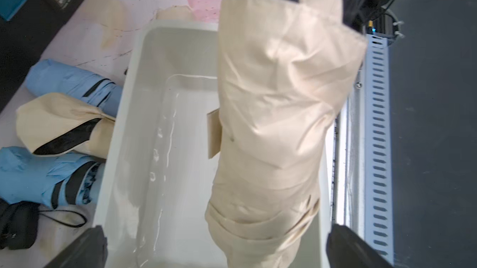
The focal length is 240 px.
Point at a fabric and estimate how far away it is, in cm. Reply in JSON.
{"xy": [291, 54], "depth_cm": 8.4}
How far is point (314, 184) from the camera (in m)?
0.125
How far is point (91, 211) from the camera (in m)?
0.354
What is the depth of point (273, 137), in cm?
9.8
